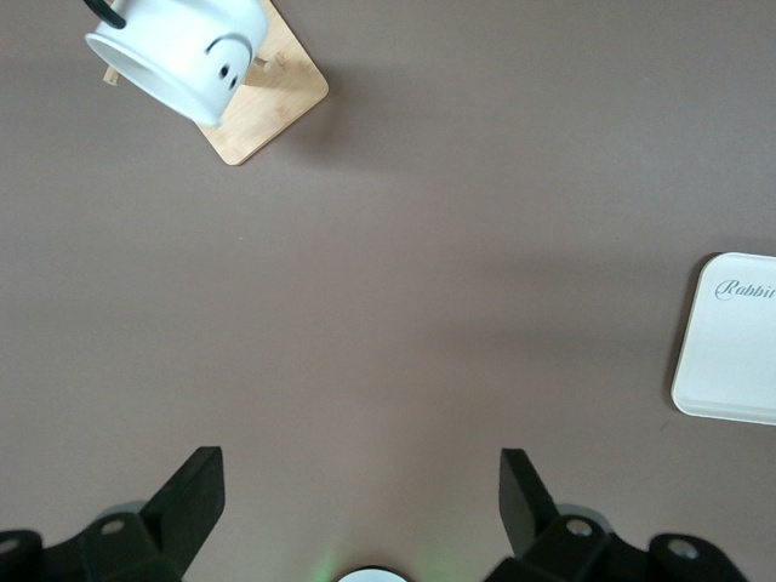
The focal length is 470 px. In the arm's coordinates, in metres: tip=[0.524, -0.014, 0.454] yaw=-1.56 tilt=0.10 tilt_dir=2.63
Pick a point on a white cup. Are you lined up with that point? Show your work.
White cup: pixel (187, 51)
Spot straight below the gripper: (400, 283)
Gap right in the picture ≈ -0.124 m
Gap up in the picture ≈ 0.194 m
Picture right, in the arm's axes = (cos(yaw), sin(yaw)) = (cos(-1.56), sin(-1.56)) = (0.011, -1.000)
Picture up, in the arm's axes = (-sin(yaw), cos(yaw)) = (1.000, 0.011)
Move = gap right * picture right + gap up * picture up = -0.124 * (0.011, -1.000) + 0.194 * (1.000, 0.011) = (0.193, 0.126) m
Goal = tip + move = (0.524, -0.014) + (0.193, 0.126) = (0.717, 0.112) m
Length of the move = sqrt(0.193^2 + 0.126^2) = 0.230 m
Lined up (within 0.02 m)? 0.230 >= 0.02, so no
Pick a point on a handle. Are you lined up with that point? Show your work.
Handle: pixel (114, 21)
Spot straight below the gripper: (400, 283)
Gap right in the picture ≈ -0.161 m
Gap up in the picture ≈ 0.209 m
Picture right, in the arm's axes = (cos(yaw), sin(yaw)) = (cos(-1.56), sin(-1.56)) = (0.011, -1.000)
Picture up, in the arm's axes = (-sin(yaw), cos(yaw)) = (1.000, 0.011)
Move = gap right * picture right + gap up * picture up = -0.161 * (0.011, -1.000) + 0.209 * (1.000, 0.011) = (0.207, 0.163) m
Goal = tip + move = (0.524, -0.014) + (0.207, 0.163) = (0.731, 0.149) m
Length of the move = sqrt(0.207^2 + 0.163^2) = 0.263 m
Lined up (within 0.02 m)? 0.263 >= 0.02, so no
